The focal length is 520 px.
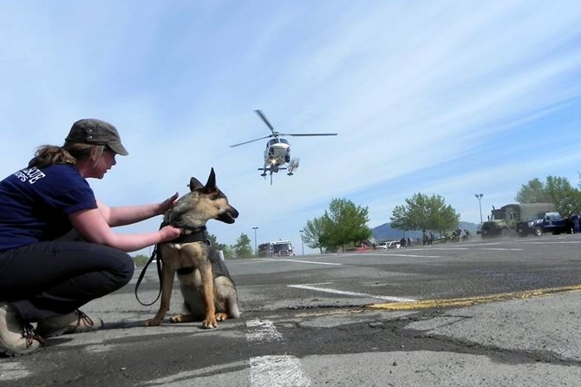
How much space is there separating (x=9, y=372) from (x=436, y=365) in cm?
231

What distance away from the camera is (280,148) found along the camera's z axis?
39.5 m

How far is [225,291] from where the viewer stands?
4723 mm

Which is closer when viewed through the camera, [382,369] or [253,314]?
[382,369]

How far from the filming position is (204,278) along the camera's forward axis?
441cm

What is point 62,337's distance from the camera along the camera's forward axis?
3992 millimetres

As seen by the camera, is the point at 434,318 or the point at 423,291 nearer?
the point at 434,318

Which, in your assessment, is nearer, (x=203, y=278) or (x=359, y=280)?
(x=203, y=278)

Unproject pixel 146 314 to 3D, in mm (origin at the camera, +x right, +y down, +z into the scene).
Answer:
(-1528, 1288, 5488)

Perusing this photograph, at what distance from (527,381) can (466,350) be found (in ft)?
1.84

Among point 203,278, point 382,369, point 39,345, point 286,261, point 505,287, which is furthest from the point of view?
point 286,261

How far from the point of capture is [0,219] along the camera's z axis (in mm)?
3270

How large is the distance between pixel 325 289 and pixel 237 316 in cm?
227

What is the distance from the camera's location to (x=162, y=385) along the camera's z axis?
8.05 ft

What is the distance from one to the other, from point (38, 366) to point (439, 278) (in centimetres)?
579

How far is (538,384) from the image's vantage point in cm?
222

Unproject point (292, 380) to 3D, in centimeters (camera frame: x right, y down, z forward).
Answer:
(1, 87, 239)

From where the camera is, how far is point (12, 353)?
10.7ft

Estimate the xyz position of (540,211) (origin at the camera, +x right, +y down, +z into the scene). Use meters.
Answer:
(24.38, 1.73, 50.22)

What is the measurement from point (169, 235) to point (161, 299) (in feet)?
2.63

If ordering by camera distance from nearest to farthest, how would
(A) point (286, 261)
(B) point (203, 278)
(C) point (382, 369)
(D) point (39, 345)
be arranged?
(C) point (382, 369) → (D) point (39, 345) → (B) point (203, 278) → (A) point (286, 261)

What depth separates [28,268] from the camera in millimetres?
3215

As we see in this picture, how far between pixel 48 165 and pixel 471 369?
2761mm
